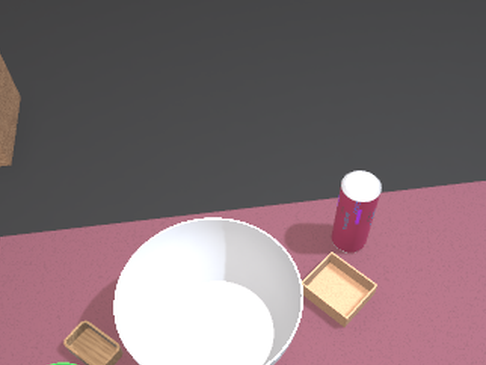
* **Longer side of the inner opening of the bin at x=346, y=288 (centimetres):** 7.7
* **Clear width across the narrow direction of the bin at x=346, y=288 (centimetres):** 6.5
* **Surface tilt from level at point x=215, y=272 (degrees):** 68
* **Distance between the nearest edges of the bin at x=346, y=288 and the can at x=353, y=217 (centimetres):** 2.3
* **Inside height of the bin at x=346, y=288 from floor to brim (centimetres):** 2.5
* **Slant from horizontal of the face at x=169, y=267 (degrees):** 72
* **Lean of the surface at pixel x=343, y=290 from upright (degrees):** 90
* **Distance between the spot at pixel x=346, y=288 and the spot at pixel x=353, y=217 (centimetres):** 10.9
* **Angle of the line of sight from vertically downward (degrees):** 39
